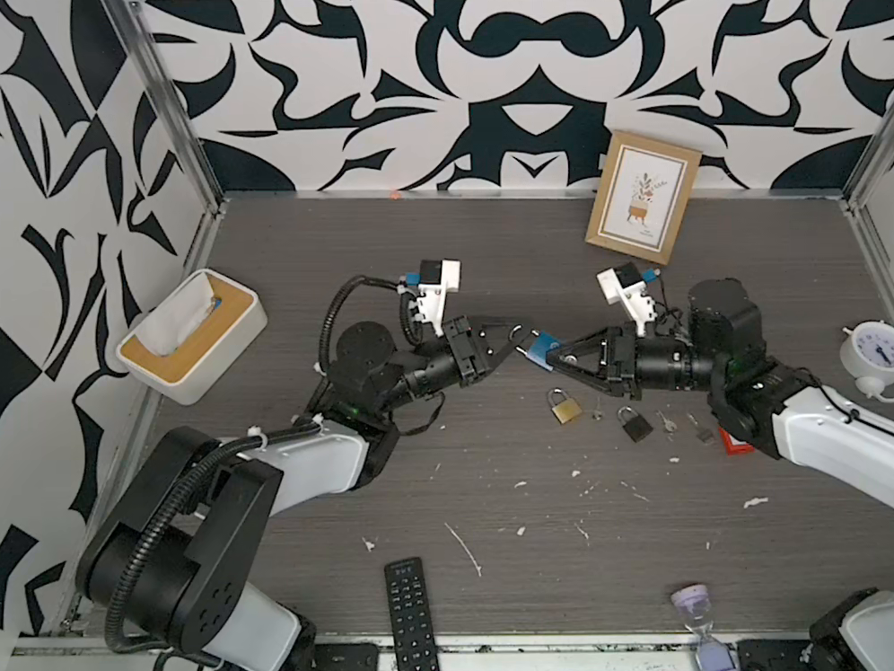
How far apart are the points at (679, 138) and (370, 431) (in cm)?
78.5
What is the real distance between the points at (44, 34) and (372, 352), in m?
0.594
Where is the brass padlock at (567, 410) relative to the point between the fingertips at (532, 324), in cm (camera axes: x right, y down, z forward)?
5.8, 14.0, 19.5
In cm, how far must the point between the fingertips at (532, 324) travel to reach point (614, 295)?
9.8
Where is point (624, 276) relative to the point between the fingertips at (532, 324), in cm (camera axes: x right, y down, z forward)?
10.4, -5.6, -0.3
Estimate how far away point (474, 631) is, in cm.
79.0
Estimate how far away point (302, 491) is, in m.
0.580
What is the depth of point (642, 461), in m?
0.927
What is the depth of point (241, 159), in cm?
123.2
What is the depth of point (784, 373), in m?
0.660
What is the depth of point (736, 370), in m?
0.666
